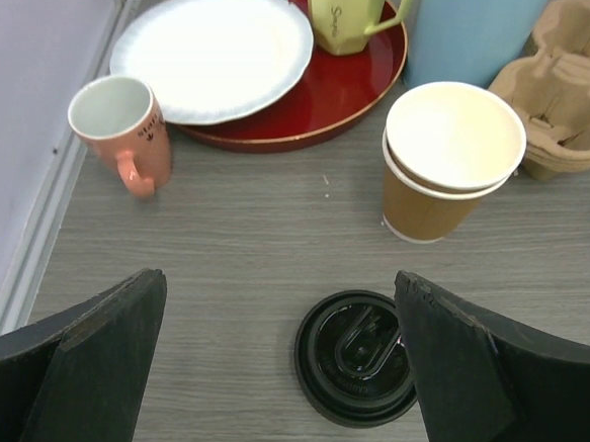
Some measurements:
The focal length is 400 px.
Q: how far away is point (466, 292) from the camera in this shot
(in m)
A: 0.311 m, roughly.
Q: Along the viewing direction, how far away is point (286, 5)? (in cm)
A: I'd estimate 43.2 cm.
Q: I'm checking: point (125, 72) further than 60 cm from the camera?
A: Nope
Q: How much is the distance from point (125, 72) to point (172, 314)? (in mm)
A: About 250 mm.
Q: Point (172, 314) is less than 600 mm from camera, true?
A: Yep
